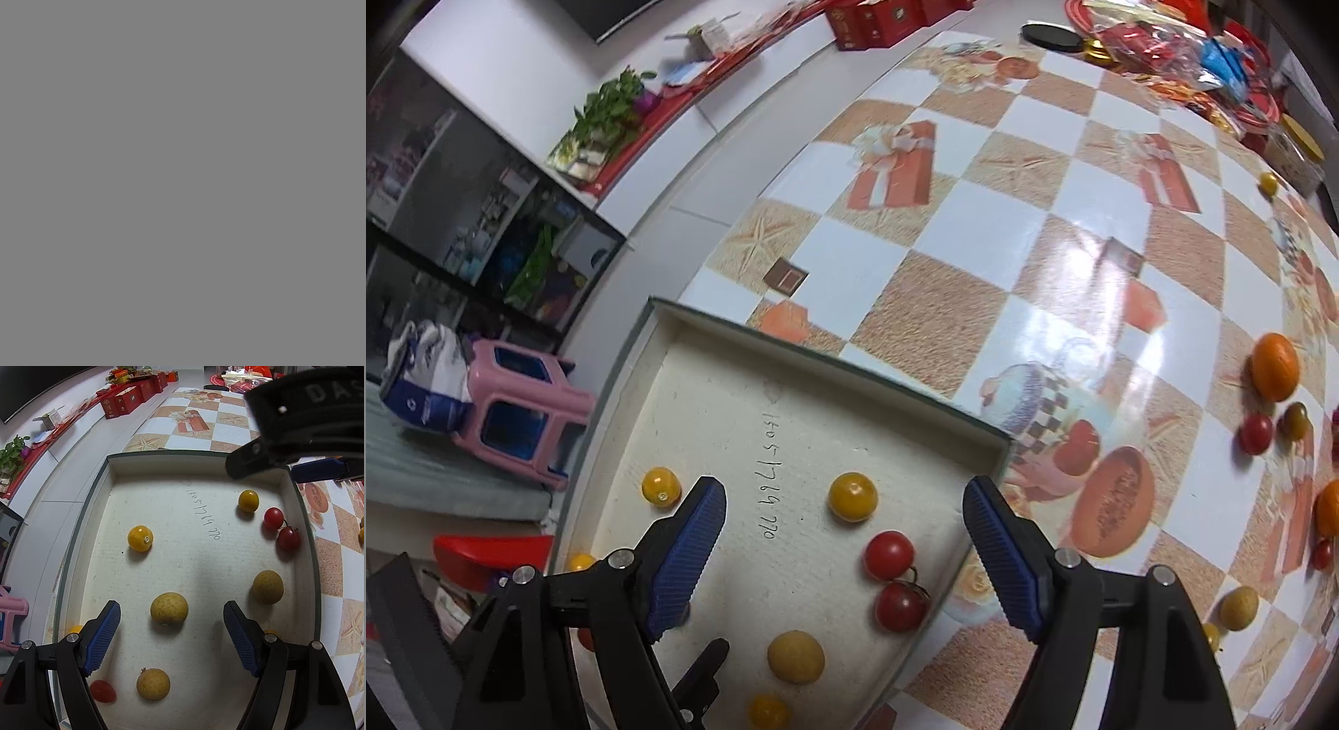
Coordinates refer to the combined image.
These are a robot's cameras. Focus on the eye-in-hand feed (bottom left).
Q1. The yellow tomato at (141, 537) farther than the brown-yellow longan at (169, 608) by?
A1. 1.1 in

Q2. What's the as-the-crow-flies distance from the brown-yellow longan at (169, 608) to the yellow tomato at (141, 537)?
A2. 2.4 in

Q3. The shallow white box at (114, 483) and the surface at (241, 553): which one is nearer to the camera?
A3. The surface at (241, 553)

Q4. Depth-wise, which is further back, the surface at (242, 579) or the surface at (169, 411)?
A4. The surface at (169, 411)

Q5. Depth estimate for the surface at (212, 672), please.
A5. 4.4 in

